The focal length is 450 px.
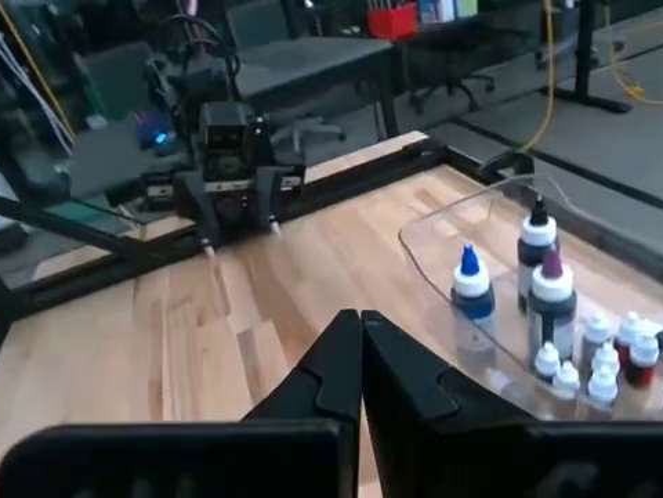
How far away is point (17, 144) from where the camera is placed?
3.318m

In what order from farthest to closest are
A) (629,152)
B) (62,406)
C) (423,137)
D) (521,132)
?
(521,132) → (629,152) → (423,137) → (62,406)

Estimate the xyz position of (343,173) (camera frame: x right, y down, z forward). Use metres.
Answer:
(0.020, -0.132, 0.791)

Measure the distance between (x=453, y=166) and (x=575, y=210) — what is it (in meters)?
0.242

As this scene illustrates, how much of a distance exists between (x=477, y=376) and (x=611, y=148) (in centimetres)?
257.7

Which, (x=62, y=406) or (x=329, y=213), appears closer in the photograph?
(x=62, y=406)

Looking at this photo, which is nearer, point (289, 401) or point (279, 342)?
point (289, 401)

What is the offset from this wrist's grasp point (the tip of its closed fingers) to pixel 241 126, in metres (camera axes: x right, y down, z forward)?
(-0.105, -0.149, 0.366)

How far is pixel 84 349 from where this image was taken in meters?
0.553

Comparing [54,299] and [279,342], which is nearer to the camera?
[279,342]

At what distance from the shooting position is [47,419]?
464 mm

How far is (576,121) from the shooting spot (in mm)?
2833

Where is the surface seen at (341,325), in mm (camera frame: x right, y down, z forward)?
(2, 16, 94)

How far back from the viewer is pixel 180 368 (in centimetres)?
48.7

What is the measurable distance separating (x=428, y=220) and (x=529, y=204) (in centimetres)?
13.2

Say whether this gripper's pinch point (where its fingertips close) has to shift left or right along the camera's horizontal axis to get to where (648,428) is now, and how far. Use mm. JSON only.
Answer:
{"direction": "right", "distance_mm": 17}

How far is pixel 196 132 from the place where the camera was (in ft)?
1.715

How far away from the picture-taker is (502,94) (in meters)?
3.540

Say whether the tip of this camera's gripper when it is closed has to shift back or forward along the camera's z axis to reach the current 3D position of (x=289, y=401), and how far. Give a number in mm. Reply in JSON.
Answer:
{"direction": "back", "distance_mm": 46}

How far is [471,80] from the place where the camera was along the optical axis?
154.14 inches

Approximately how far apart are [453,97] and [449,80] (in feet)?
0.630

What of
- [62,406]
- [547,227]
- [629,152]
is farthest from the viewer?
[629,152]

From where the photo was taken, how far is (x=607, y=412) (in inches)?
12.44

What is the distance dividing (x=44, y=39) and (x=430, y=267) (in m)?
3.729

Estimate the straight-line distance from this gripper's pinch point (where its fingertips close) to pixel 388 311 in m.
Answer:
0.391

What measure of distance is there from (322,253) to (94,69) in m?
3.124

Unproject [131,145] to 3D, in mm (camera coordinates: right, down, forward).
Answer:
(-484, -249, 1070)
